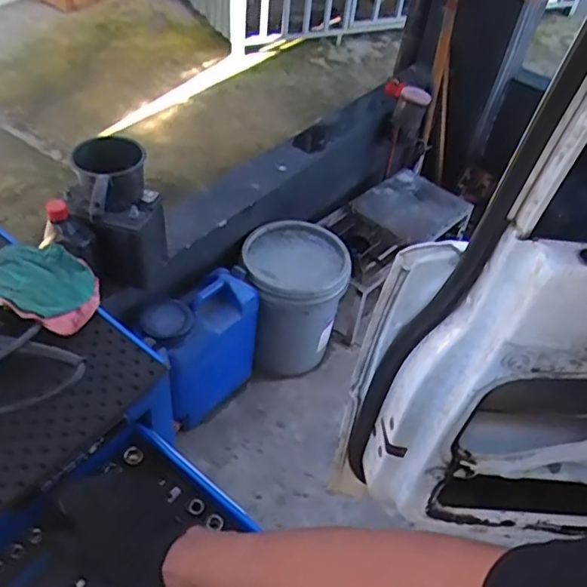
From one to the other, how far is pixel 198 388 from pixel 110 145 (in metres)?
0.63

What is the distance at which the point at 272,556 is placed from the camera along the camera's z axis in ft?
1.44

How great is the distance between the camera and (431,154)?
2.07m

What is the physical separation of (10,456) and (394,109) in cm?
161.9

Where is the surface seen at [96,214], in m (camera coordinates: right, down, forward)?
(-0.362, -0.145, 1.085)

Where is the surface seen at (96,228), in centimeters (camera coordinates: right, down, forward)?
(-40.7, -13.4, 122.4)

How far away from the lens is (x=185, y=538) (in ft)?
1.65

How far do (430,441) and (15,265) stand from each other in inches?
19.58

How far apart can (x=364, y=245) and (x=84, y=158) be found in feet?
2.98

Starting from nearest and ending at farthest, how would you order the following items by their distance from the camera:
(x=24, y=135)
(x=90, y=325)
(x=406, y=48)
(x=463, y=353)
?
(x=463, y=353), (x=90, y=325), (x=406, y=48), (x=24, y=135)

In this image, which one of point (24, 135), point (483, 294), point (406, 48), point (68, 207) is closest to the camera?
point (483, 294)

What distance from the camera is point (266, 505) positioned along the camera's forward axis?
4.814 feet

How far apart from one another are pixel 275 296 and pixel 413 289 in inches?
39.31

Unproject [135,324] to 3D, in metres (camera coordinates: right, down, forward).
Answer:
(-0.350, 0.068, 1.310)

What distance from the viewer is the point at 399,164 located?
200.9 cm

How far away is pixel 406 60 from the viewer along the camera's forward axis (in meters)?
2.12

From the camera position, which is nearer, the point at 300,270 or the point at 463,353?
the point at 463,353

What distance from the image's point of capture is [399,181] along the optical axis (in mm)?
2016

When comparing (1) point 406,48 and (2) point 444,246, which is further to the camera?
(1) point 406,48

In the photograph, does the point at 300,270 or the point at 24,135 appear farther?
the point at 24,135

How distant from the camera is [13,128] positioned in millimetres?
2526

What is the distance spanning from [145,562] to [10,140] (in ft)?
7.50

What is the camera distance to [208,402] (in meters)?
1.58
